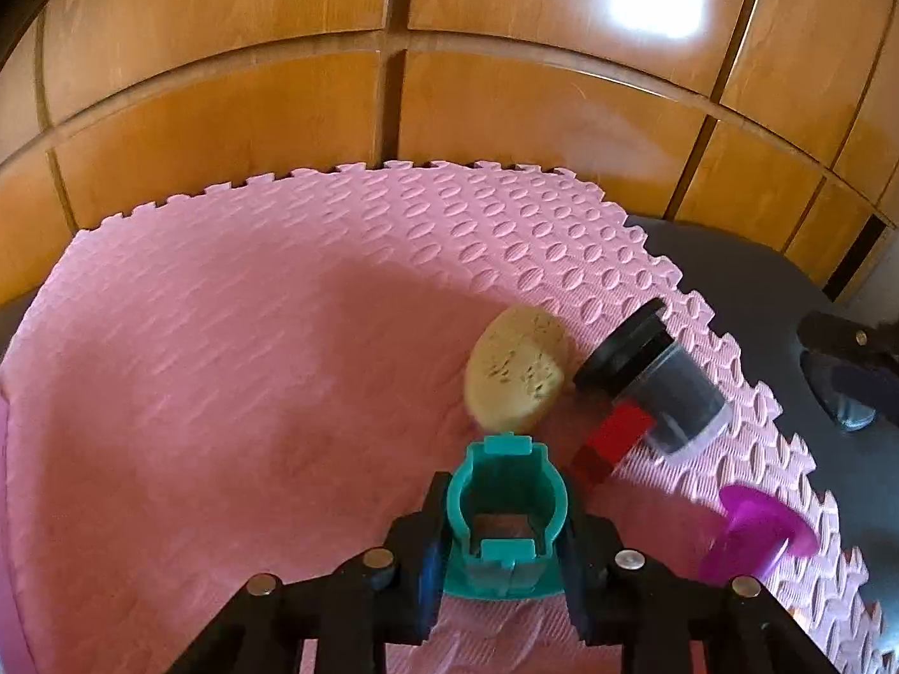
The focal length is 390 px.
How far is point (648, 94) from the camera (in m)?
0.335
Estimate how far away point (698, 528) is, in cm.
15.8
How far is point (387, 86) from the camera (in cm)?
27.0
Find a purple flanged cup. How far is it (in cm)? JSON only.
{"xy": [764, 530], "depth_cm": 12.1}
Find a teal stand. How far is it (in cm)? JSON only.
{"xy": [505, 495], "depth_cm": 11.6}
